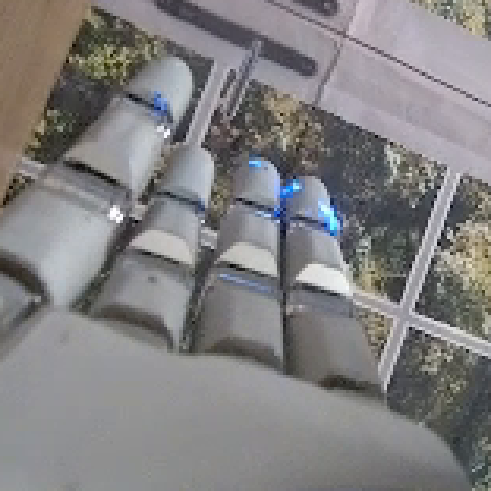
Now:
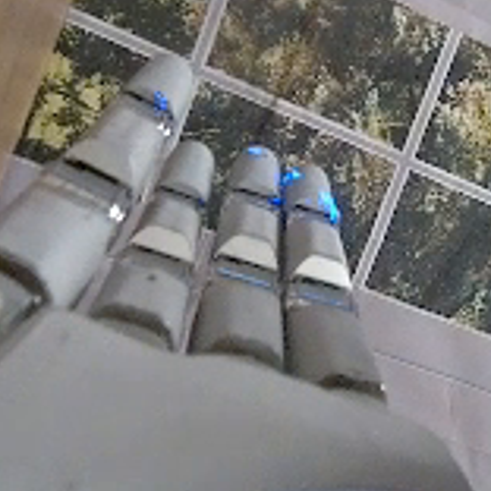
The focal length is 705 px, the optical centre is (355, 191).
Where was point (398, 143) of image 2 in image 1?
[394, 295]
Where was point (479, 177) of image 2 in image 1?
[487, 331]
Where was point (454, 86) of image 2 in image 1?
[455, 230]
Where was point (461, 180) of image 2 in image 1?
[467, 336]
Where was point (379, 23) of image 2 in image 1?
[370, 164]
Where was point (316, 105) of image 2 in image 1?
hidden
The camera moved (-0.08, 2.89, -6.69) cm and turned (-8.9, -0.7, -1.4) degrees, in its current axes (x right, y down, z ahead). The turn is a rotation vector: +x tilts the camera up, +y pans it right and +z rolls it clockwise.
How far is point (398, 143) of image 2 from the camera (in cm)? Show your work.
In image 1: (394, 295)
Lens distortion: small, but non-square pixels can throw off triangulation
Estimated depth: about 62.8 cm
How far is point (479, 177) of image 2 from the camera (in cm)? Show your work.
In image 1: (487, 331)
Lens distortion: small, but non-square pixels can throw off triangulation
Estimated depth: about 64.8 cm
